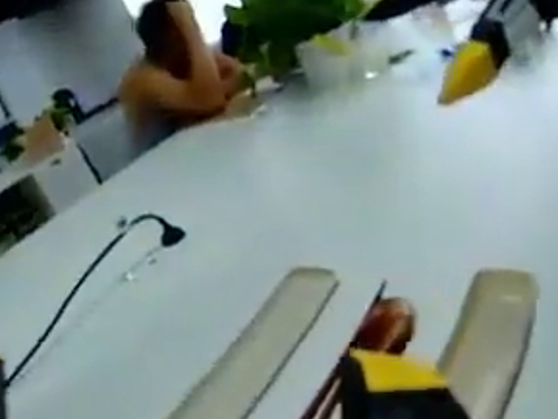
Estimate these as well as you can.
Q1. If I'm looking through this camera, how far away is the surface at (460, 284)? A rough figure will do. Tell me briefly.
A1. The surface at (460, 284) sits 0.30 meters from the camera.

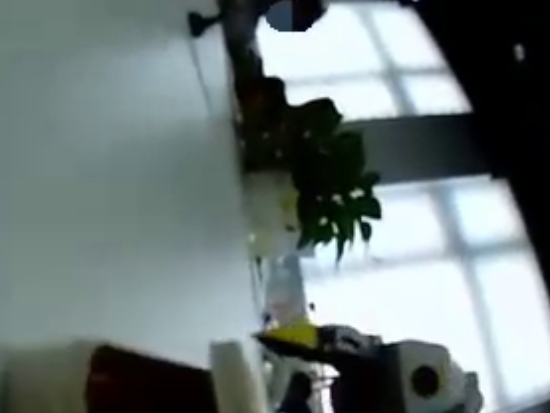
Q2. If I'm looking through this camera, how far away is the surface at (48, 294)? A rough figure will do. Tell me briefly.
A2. The surface at (48, 294) sits 0.10 meters from the camera.

